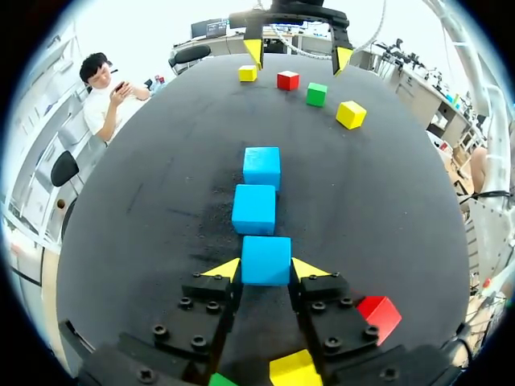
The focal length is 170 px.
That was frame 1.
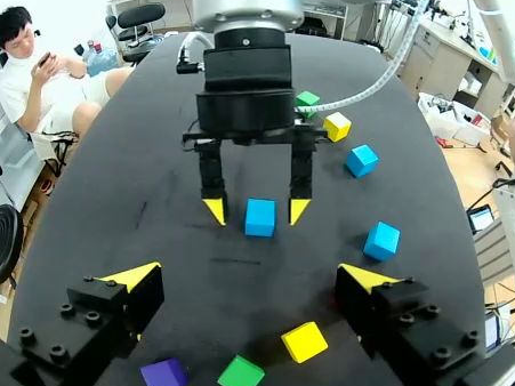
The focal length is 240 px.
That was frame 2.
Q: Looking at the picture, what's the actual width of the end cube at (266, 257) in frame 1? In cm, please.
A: approximately 3.2 cm
